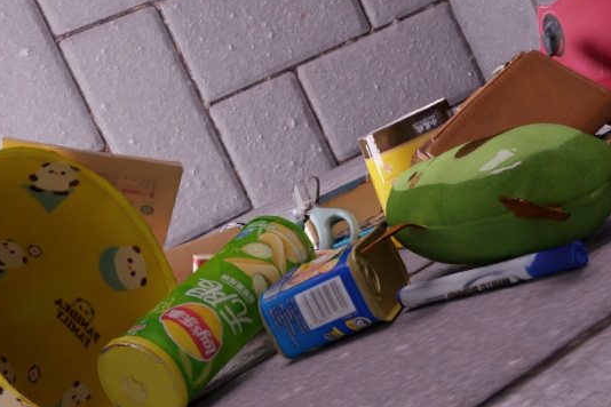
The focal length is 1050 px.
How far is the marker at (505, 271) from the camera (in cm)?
67.3
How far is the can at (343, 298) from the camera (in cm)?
76.0
